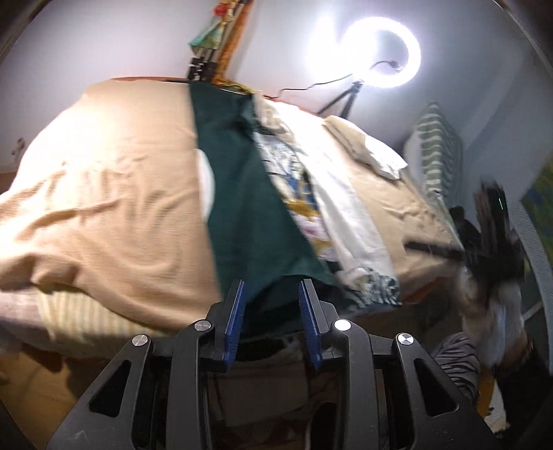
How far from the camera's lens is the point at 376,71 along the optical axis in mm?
490

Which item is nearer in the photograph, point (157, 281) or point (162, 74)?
point (157, 281)

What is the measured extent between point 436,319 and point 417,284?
0.793 meters

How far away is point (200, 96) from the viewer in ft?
1.173

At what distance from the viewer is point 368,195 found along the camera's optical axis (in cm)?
37.5

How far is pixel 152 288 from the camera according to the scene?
13.5 centimetres

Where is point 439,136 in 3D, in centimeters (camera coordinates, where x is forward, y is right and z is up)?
(68.4, 76.9, 42.8)

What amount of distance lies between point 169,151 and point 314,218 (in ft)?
0.664

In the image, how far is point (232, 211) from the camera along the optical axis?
20.8cm

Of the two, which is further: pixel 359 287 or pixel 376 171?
pixel 376 171

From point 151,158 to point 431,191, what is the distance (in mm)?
984

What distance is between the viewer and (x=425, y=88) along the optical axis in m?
0.601

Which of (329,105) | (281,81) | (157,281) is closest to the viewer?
(157,281)

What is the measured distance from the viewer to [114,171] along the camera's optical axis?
17.7cm

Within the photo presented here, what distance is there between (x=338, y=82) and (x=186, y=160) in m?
0.623

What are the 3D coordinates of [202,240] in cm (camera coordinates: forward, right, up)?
(18.0, -6.3, -1.1)

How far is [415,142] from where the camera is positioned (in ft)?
2.527

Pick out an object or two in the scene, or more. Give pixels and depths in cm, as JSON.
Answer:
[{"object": "tripod", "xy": [350, 100], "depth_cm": 58.6}, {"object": "dark green garment", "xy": [241, 194], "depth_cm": 22.8}, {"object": "white printed shirt", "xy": [332, 211], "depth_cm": 28.1}, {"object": "tan bedspread", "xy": [114, 194], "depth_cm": 16.4}]
